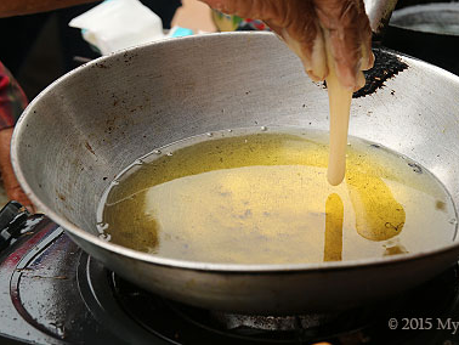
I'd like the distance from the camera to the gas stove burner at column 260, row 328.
Around 54.0 cm.
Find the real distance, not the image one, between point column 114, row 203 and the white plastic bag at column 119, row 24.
Around 31.0 cm.
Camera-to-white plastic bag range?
Around 91.0 cm.
